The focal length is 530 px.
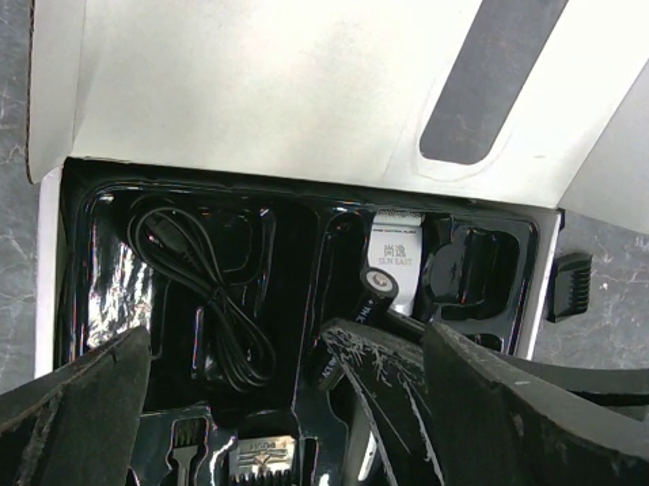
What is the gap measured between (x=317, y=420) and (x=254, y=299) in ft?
0.234

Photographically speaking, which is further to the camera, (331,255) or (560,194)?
(560,194)

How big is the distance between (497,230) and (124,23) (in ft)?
0.726

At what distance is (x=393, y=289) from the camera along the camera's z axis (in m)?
0.274

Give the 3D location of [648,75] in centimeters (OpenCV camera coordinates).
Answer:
(15.8, -8.2, 27.3)

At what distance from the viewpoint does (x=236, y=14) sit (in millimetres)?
175

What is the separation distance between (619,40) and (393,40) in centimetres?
12.6

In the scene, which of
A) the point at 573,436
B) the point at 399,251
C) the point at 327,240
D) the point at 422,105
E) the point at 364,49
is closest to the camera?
the point at 573,436

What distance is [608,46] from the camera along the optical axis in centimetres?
26.1

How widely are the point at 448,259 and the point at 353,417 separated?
101 millimetres

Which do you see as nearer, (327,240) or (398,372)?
(398,372)

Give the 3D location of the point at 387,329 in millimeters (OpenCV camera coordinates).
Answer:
(27, 38, 232)

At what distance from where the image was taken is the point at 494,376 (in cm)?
10.2

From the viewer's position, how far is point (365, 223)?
26.0 cm

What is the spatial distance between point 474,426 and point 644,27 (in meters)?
0.242

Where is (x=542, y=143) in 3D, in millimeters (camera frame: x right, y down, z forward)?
(109, -50, 277)

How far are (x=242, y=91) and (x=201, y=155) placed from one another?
0.028m

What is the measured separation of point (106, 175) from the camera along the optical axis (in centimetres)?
19.2

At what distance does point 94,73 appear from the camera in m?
0.166

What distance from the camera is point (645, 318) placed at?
1.660ft

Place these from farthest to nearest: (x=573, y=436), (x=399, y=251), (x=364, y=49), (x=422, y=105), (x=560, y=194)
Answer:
(x=560, y=194), (x=399, y=251), (x=422, y=105), (x=364, y=49), (x=573, y=436)

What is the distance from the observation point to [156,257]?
0.233 meters

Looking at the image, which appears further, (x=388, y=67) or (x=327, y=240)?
(x=327, y=240)
